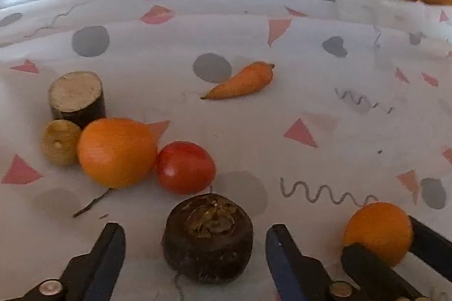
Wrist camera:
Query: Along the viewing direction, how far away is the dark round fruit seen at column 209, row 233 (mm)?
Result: Approximately 128 millimeters
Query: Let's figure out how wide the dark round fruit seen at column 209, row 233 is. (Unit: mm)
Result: Approximately 41 millimeters
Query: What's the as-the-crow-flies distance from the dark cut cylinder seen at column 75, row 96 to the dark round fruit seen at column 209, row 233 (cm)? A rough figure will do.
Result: Approximately 11 centimeters
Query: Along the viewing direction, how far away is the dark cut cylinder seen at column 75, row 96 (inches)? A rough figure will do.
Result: Approximately 7 inches
